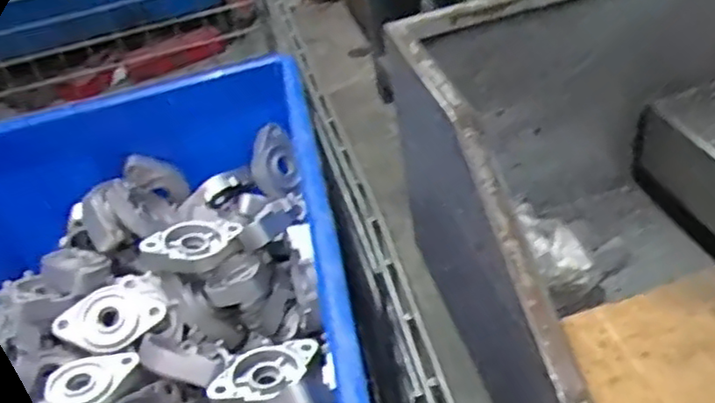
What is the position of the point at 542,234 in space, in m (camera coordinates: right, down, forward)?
(0.173, 0.031, 0.623)

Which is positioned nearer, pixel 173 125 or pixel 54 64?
pixel 173 125

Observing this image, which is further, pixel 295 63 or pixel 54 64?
pixel 54 64

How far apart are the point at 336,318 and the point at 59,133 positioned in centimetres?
54.2

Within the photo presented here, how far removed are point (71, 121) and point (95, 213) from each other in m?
0.14

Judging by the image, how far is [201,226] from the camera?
695 millimetres

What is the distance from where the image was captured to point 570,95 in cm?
63.2

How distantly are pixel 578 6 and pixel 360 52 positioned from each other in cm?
214.9

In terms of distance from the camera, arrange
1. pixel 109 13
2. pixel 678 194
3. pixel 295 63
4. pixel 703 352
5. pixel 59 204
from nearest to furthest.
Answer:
pixel 703 352 < pixel 678 194 < pixel 295 63 < pixel 59 204 < pixel 109 13

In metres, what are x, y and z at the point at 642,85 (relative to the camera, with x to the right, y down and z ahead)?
(0.276, -0.112, 0.645)

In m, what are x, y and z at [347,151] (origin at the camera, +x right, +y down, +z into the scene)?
(-0.008, -0.041, 0.546)

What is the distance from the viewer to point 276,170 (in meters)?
0.77

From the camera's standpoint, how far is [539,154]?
66.7 cm

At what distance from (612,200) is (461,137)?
36.2 cm

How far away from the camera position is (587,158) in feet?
2.24

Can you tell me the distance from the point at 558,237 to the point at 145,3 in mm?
837

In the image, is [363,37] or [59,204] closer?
[59,204]

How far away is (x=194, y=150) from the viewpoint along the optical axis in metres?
0.82

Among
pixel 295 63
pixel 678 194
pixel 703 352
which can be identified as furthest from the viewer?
pixel 295 63

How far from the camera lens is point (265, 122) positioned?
80.0 cm

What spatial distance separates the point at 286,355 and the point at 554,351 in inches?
11.34

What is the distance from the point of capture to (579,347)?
410 millimetres

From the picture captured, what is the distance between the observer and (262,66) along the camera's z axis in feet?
2.41
